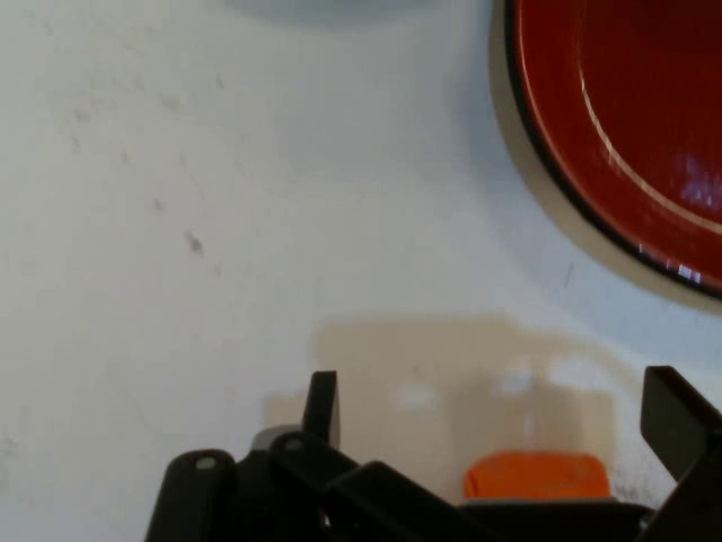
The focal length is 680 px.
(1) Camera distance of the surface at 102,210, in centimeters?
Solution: roughly 36.2 centimeters
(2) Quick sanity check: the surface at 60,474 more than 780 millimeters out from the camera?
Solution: no
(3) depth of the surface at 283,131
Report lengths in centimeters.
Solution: roughly 34.2 centimeters
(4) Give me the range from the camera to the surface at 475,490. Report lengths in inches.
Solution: roughly 11.2 inches
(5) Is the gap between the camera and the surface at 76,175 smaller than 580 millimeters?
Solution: yes
